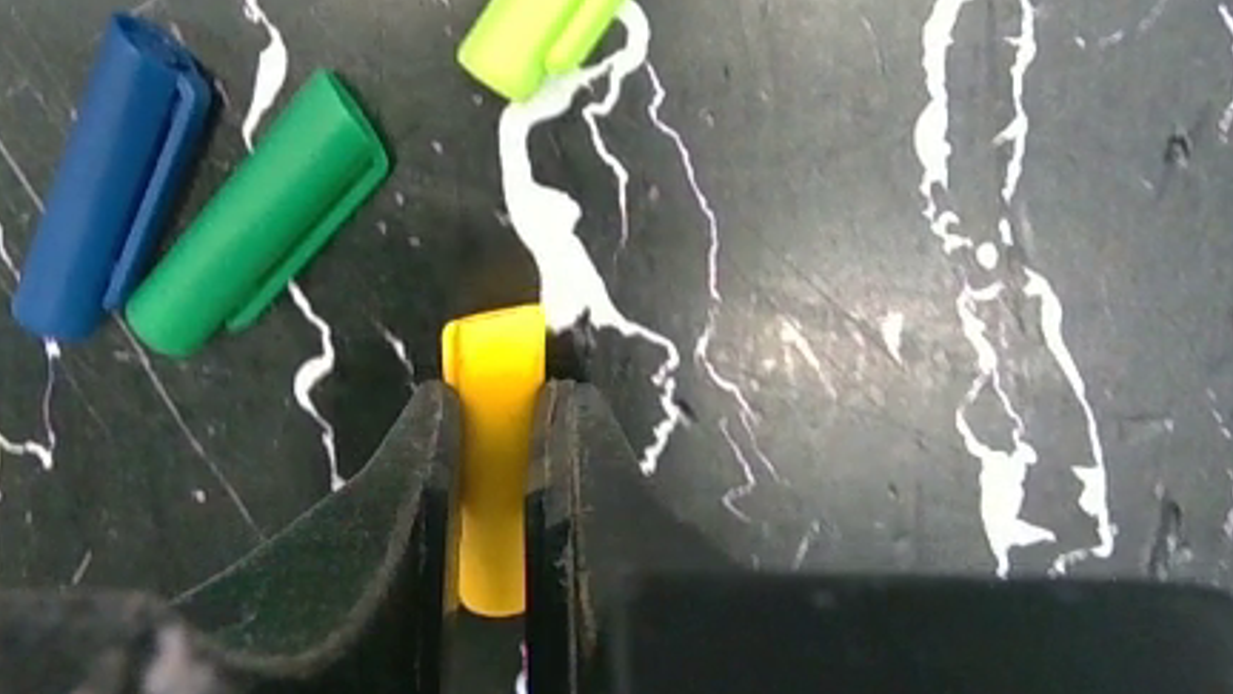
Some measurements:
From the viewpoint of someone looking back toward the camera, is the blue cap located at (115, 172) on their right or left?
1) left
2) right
2
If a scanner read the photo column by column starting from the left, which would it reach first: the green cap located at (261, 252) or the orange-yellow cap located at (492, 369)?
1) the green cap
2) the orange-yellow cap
1
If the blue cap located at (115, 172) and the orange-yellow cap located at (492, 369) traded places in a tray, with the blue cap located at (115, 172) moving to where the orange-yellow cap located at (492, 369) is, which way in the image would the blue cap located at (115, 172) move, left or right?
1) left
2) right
2
